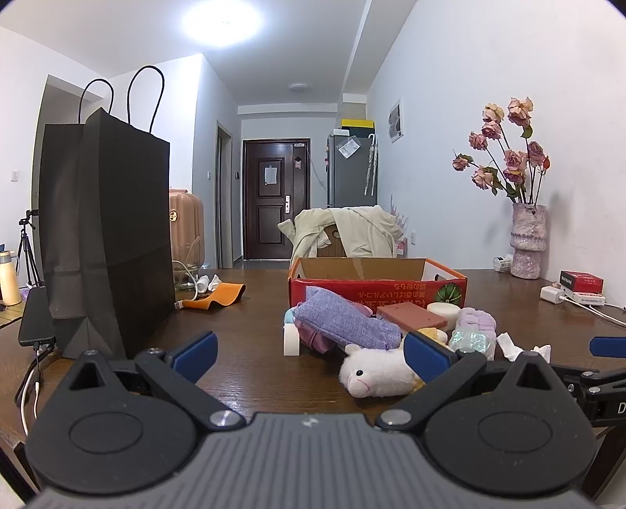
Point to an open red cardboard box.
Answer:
[378, 282]

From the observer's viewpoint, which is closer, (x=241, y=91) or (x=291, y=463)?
(x=291, y=463)

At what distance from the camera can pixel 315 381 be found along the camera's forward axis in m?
0.311

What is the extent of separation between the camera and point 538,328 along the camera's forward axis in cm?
39.5

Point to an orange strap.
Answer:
(215, 296)

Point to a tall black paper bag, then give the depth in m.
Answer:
[106, 243], 0.280 m

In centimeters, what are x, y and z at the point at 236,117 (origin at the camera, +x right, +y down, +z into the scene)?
(-122.1, -232.4, 421.7)

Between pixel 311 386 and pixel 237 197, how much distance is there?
464.6cm

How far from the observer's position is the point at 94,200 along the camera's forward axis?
0.865ft

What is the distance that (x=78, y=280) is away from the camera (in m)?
0.283

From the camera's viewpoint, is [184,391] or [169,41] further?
[169,41]

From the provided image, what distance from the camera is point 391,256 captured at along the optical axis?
135.8cm

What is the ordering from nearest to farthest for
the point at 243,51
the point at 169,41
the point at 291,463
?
the point at 291,463, the point at 169,41, the point at 243,51

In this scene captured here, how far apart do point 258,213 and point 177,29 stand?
3.336m

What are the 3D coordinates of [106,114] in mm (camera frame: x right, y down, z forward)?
(-250, -178, 257)

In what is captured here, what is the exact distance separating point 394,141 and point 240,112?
3.039 metres

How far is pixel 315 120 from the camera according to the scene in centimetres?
460.1

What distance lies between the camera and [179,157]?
2.649m

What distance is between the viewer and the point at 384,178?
285.7 cm

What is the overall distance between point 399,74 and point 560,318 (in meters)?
2.403
